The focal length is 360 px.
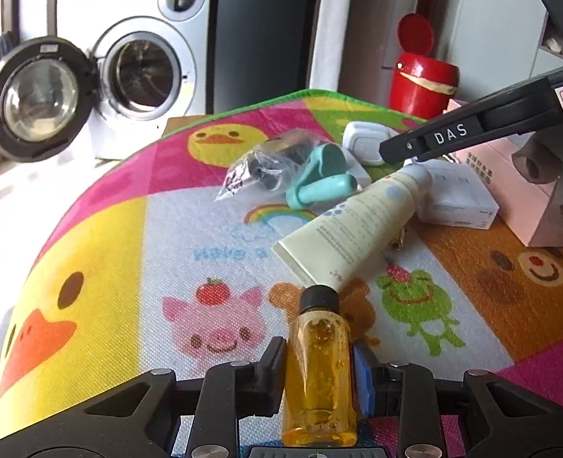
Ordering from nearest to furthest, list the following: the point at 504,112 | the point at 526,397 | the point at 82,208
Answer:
the point at 526,397, the point at 504,112, the point at 82,208

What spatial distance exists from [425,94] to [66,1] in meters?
1.53

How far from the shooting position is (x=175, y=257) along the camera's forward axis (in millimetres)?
215

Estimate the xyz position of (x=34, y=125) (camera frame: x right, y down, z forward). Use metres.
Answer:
(-1.038, -0.449, 1.209)

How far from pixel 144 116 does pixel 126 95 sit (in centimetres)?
18.4

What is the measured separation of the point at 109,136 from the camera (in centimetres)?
143.0

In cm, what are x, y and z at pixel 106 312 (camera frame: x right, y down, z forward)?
(-9.8, 4.4, 18.1)

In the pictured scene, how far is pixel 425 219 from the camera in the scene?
0.27 meters

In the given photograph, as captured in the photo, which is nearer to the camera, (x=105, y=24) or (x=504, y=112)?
(x=504, y=112)

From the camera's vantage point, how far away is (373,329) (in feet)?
0.60

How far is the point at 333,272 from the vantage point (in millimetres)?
185

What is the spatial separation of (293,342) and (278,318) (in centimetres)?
4.1

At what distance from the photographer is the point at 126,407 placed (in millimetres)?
77

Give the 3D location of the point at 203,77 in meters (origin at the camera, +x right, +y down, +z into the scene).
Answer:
(-0.298, -0.568, 1.250)

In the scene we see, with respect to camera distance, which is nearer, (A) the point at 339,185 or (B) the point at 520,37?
(A) the point at 339,185

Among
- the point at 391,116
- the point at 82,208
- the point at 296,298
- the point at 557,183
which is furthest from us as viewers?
the point at 391,116

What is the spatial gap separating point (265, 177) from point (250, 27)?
1090mm

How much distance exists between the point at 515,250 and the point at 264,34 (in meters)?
1.16

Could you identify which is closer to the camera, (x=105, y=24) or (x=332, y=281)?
(x=332, y=281)

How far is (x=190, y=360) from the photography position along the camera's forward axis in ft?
0.52

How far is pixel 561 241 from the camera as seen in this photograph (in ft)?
0.83

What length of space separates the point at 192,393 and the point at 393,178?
197mm

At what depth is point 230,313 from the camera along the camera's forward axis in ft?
0.60
